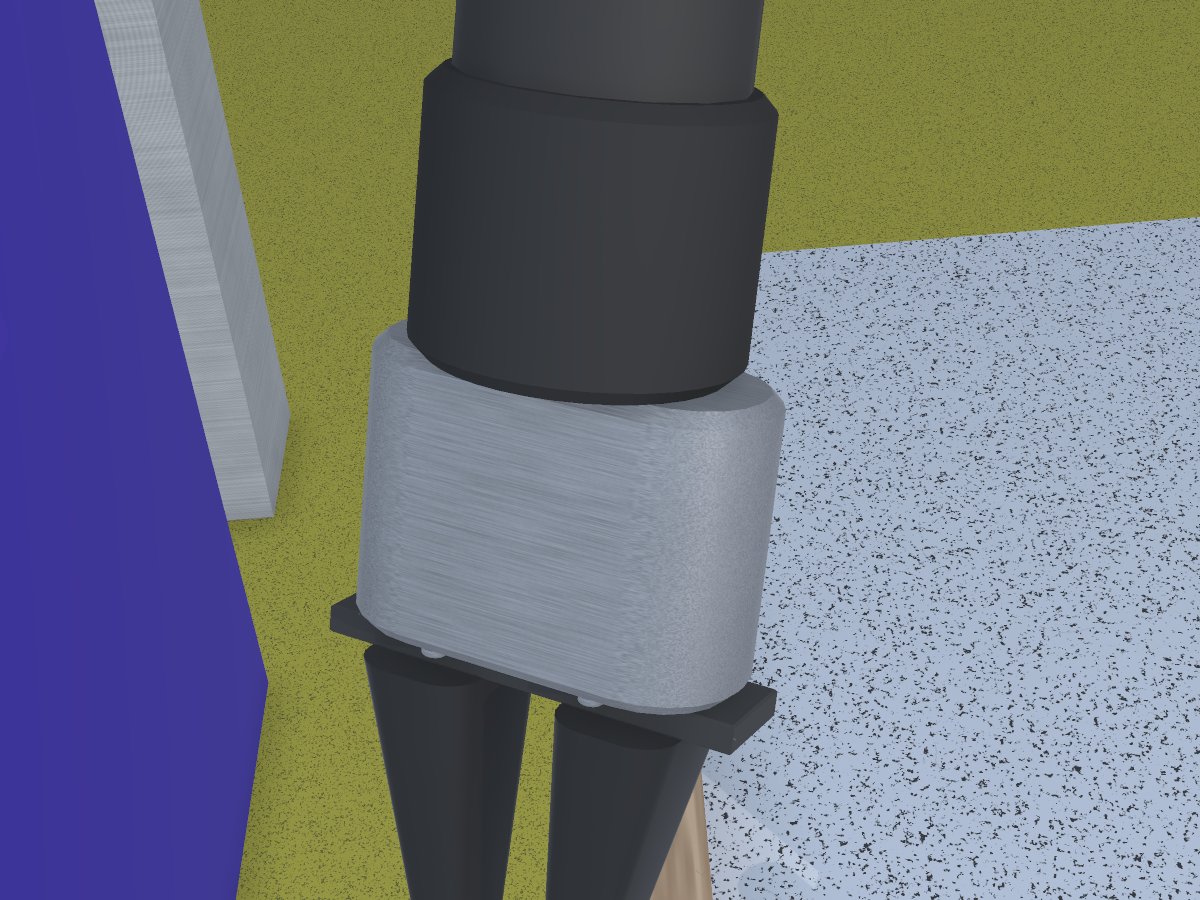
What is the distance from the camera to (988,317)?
0.866m

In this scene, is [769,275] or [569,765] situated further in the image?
[769,275]

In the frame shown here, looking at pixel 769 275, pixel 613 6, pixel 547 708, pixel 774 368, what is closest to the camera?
pixel 613 6

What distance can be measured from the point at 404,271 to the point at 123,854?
1.172 metres

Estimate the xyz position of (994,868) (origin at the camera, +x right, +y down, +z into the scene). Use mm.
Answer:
(125, 132, 628)

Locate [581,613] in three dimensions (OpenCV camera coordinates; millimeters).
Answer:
(-3, 29, 357)

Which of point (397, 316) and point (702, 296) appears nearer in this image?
point (702, 296)

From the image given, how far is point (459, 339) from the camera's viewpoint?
0.342 m

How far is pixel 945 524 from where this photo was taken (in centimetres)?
76.0

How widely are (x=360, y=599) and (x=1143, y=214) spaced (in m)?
2.114

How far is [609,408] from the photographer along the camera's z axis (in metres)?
0.346

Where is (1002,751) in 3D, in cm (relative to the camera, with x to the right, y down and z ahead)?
(13.5, 10.1, 66.7)

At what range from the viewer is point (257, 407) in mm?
1995

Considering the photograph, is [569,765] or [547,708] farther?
[547,708]

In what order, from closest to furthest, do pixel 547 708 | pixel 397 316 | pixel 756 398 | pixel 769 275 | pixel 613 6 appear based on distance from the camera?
pixel 613 6 → pixel 756 398 → pixel 769 275 → pixel 547 708 → pixel 397 316

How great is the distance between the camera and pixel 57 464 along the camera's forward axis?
1.249 m

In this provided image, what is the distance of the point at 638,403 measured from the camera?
34.3cm

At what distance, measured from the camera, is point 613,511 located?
0.349 m

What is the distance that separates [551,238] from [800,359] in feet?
1.743

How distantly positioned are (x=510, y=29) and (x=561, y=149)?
0.074ft

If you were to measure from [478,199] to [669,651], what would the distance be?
0.087 m

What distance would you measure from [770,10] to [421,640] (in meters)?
2.593

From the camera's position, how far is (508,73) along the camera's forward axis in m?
0.331
